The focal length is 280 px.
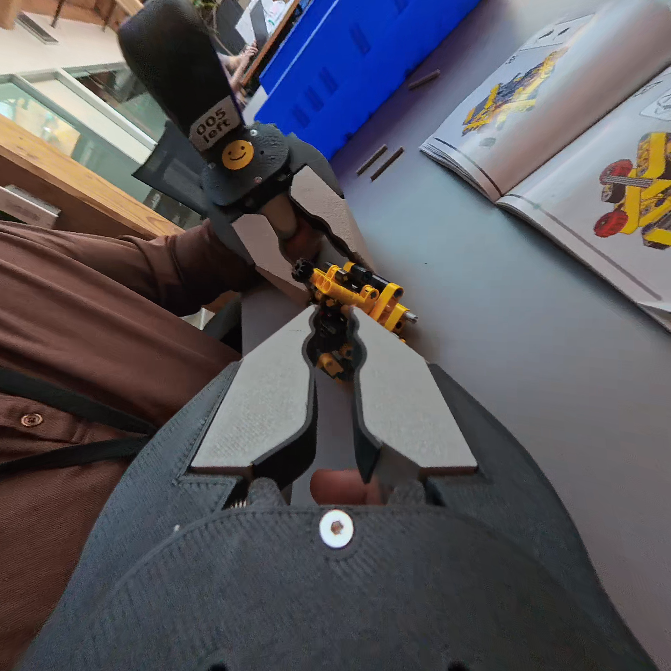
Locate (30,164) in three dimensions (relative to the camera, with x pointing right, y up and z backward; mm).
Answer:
(-793, 445, -732)

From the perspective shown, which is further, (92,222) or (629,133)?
(92,222)

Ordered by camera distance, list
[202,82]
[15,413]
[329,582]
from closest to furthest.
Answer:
[329,582] → [202,82] → [15,413]

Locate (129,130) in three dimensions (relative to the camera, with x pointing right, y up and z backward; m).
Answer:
(-3.039, 3.028, -4.159)

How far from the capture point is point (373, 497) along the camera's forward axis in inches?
5.49

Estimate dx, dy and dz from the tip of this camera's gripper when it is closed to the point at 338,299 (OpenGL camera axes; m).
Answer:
(0.002, 0.006, -0.001)

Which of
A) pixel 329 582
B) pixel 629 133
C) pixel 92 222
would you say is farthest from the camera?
pixel 92 222

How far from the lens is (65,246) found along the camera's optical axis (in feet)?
1.098

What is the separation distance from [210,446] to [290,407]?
2.2cm

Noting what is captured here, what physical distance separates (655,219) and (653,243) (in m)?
0.010

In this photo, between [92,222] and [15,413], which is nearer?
[15,413]

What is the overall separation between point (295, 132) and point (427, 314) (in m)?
0.313

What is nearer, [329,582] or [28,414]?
[329,582]

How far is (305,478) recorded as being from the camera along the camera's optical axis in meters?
0.193

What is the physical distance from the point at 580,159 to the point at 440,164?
0.111m

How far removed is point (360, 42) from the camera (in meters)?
0.297

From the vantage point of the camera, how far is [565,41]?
0.168 meters

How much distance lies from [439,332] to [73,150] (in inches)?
206.44

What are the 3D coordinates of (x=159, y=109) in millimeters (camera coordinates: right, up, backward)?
(-2934, 3768, -4703)

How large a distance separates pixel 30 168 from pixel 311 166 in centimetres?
98.9

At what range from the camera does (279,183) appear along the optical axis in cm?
21.5

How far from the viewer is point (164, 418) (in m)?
0.293

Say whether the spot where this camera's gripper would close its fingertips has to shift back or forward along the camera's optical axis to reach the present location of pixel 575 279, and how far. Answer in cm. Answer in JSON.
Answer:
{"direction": "back", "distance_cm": 2.0}

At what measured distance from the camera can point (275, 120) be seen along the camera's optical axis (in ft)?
1.102

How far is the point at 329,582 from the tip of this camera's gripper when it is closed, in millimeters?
121

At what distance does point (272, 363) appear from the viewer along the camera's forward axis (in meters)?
0.095

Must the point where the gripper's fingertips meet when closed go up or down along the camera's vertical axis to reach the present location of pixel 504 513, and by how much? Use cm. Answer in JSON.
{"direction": "down", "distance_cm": 4.9}
